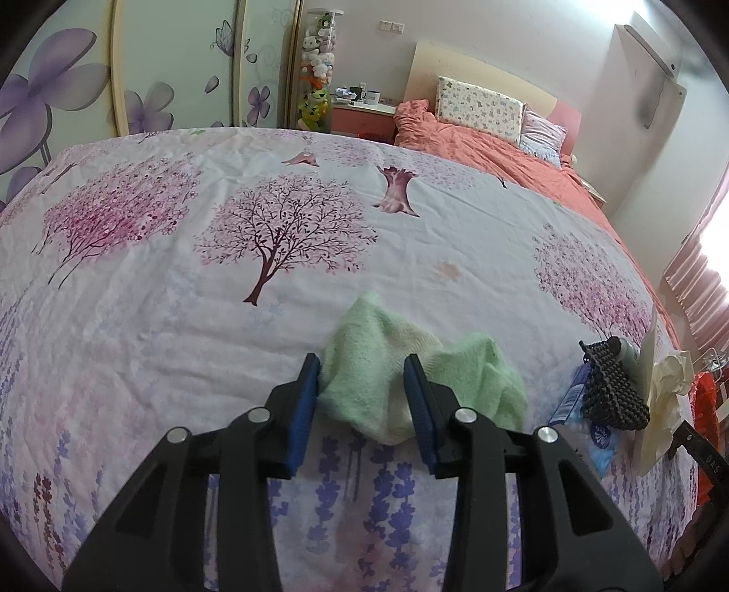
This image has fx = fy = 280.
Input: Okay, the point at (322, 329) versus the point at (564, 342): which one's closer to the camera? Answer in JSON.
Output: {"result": "point at (322, 329)"}
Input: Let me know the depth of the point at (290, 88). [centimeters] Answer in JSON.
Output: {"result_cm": 163.5}
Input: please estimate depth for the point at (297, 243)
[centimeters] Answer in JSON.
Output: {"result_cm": 18.0}
